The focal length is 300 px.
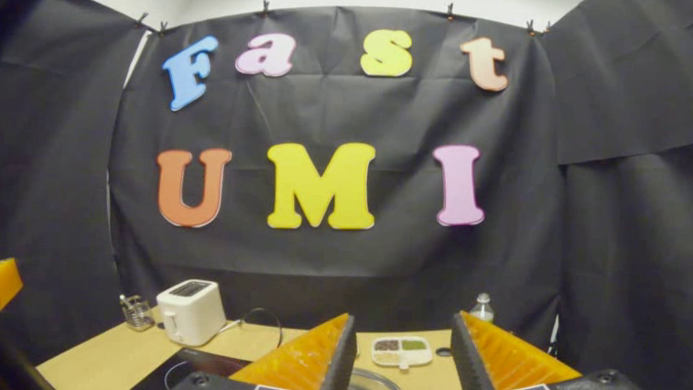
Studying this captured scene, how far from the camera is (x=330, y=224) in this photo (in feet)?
3.26

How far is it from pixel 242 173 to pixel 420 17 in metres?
1.02

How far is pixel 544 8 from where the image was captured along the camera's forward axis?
1066 mm

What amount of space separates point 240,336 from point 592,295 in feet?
3.85

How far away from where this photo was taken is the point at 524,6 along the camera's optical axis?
3.497 feet

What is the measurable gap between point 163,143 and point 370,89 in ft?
2.75

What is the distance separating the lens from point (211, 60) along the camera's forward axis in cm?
101.8

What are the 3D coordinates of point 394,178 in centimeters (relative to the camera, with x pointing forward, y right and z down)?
(100.8, 16.3, -6.7)

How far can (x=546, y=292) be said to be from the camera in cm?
89.8

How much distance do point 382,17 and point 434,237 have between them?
1.03 metres

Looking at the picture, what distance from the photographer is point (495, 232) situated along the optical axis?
990mm

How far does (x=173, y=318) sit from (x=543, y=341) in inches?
52.79

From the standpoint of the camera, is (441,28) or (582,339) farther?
(441,28)

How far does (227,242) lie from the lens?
0.98 m

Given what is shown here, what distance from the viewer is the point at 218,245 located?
0.98 metres

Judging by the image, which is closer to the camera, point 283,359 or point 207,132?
point 283,359

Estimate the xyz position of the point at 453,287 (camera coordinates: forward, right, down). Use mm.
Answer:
(979, 382, 384)

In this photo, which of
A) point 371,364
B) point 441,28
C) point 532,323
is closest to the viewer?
point 371,364

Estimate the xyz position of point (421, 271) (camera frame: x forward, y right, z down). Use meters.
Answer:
(0.980, 0.257, 0.306)

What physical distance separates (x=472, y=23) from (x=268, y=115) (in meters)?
1.00

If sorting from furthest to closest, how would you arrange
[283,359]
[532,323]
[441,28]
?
[441,28], [532,323], [283,359]

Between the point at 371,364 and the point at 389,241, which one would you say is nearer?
the point at 371,364

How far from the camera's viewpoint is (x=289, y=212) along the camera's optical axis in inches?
39.02
